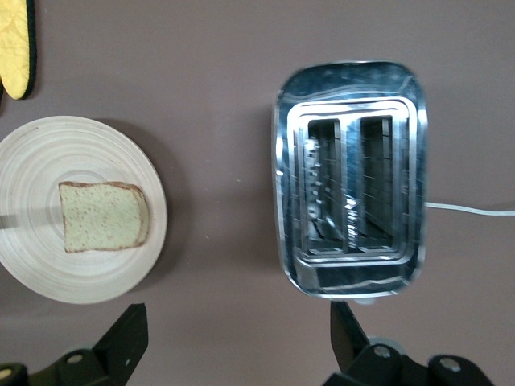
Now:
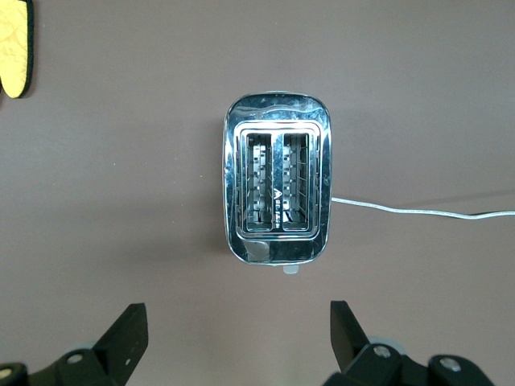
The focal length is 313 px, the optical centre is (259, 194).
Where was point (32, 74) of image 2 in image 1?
[36, 70]
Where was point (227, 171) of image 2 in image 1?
[281, 174]
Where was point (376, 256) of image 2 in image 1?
[463, 272]
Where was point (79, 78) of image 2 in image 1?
[89, 70]
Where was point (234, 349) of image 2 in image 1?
out of view
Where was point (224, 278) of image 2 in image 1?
[271, 303]
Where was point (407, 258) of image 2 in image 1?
[505, 273]
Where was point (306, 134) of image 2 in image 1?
[388, 117]
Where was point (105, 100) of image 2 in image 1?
[121, 95]
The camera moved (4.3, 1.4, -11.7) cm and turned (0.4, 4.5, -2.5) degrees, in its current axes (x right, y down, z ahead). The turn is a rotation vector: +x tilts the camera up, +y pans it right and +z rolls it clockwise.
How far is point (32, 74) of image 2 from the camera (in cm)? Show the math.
Match in image 1: (36, 70)
Lens distortion: small
With the camera's turn undone = (36, 70) rotated by (-0.4, -4.5, 2.5) degrees = (4, 54)
Disparity in x = 4 - 32 = -28 px
Pixels from centre = 4 - 259 = -255 px
Depth = (focal length · move right - pixels from centre · move ahead) / disparity = (313 · 4.3 - (-255) · (-11.7)) / (-28) = (1345.9 - 2983.5) / (-28) = -1637.6 / (-28) = 58.5 cm
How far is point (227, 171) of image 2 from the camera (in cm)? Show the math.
Match in image 1: (281, 174)
Lens distortion: small
With the camera's turn undone = (281, 174) rotated by (-0.4, -4.5, 2.5) degrees = (257, 177)
Disparity in x = 257 - 227 = 30 px
Pixels from centre = 257 - 259 = -2 px
Depth = (focal length · move right - pixels from centre · move ahead) / disparity = (313 · 4.3 - (-2) · (-11.7)) / 30 = (1345.9 - 23.4) / 30 = 1322.5 / 30 = 44.1 cm
